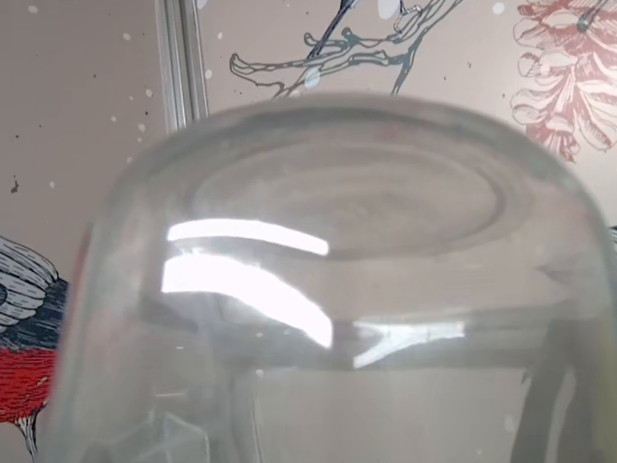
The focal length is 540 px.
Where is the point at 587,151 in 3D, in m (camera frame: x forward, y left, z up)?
(0.369, -0.200, 0.054)

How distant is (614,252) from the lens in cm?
35.6

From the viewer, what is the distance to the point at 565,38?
377 millimetres

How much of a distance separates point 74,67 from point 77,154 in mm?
93

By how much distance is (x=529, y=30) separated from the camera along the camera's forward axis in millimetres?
396

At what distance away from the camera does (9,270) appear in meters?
0.53

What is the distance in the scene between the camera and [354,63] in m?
0.51

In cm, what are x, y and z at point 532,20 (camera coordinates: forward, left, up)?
(39.4, -17.4, 15.2)

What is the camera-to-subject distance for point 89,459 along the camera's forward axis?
0.11 m

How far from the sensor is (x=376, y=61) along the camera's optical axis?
49.5 centimetres

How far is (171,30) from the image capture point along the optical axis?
66.7 centimetres

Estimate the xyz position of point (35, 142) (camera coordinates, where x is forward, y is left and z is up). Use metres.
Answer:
(0.559, 0.274, 0.087)

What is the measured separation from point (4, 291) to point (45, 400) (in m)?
0.10

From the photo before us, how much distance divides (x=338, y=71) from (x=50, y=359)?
0.38 meters

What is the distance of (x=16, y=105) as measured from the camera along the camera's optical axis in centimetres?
55.2
